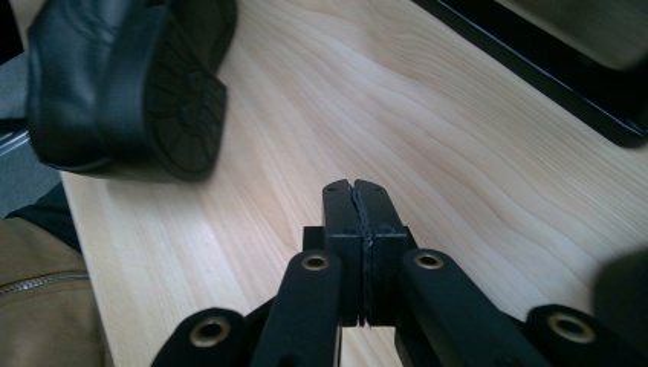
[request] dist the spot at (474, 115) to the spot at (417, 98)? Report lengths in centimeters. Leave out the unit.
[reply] 3.8
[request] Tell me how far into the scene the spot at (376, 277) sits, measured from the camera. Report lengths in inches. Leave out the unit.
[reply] 3.0
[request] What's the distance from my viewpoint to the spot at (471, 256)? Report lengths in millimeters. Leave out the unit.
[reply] 181
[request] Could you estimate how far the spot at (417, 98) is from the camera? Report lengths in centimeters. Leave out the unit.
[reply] 22.9
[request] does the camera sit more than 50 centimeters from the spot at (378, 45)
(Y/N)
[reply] N
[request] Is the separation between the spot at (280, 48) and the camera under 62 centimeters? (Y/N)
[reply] Y
